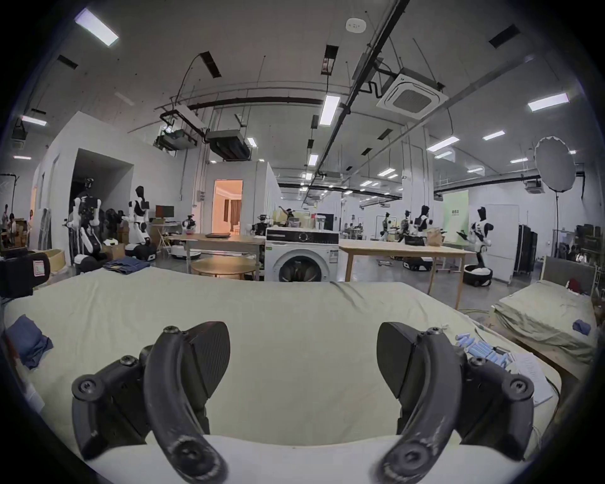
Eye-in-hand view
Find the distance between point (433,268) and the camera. Roughly 7.0 ft.
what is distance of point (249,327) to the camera Roughly 1.6 ft.
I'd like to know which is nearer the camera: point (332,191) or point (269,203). Point (269,203).
